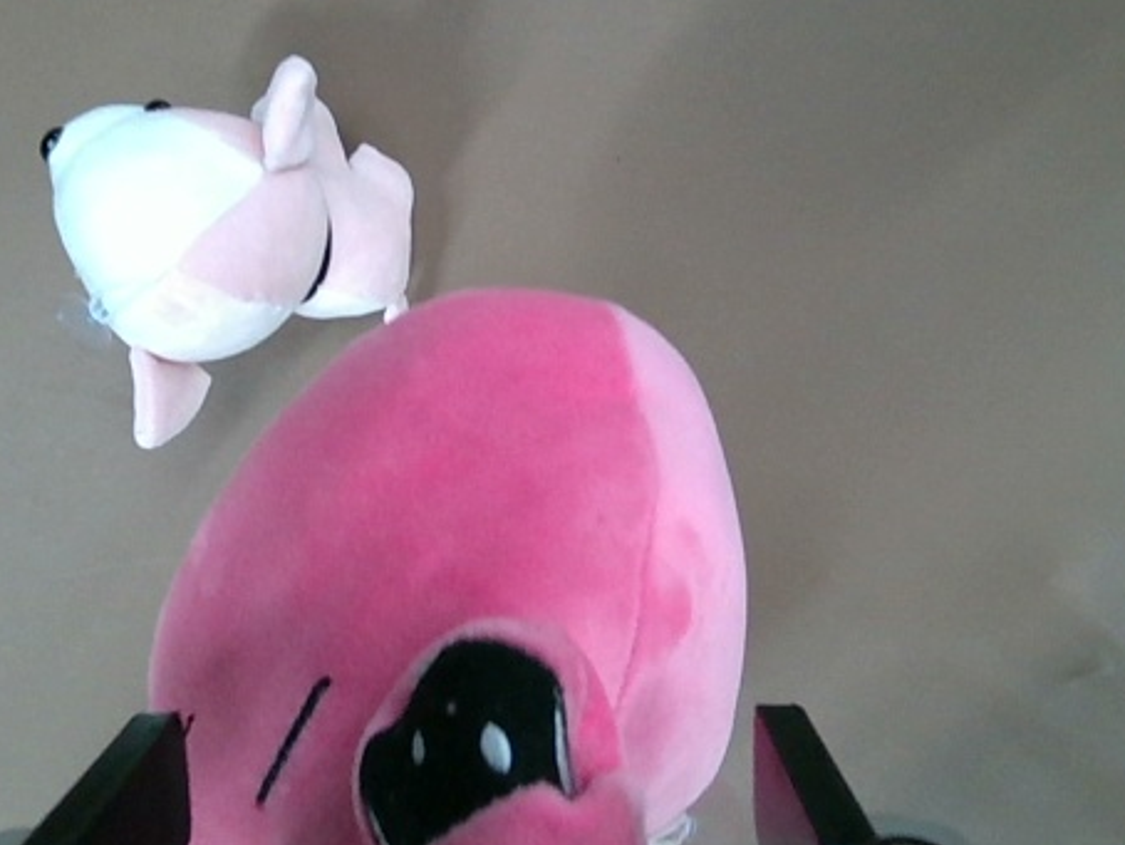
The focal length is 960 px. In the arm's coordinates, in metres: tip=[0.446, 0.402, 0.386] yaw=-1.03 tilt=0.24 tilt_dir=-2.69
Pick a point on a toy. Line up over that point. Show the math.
Toy: pixel (447, 647)
Going straight down, the gripper lands at: (470, 722)
Gap right in the picture ≈ -0.003 m
Gap up in the picture ≈ 0.016 m
Picture right, in the arm's axes = (cos(yaw), sin(yaw)) = (cos(-1.03), sin(-1.03)) = (0.515, -0.857)
Picture up, in the arm's axes = (-sin(yaw), cos(yaw)) = (0.857, 0.515)
Move = gap right × picture right + gap up × picture up = -0.003 × (0.515, -0.857) + 0.016 × (0.857, 0.515) = (0.012, 0.011) m
Target = tip + move = (0.446, 0.402) + (0.012, 0.011) = (0.458, 0.413) m
Length of the move = √(0.012² + 0.011²) = 0.016 m
Lined up to begin with (within 0.02 m)? 0.016 < 0.02, so yes
